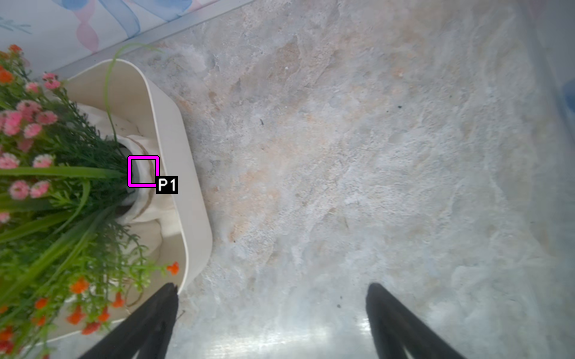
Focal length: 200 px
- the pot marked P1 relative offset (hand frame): Left by 13 centimeters, up by 1 centimeter, forward by 12 centimeters
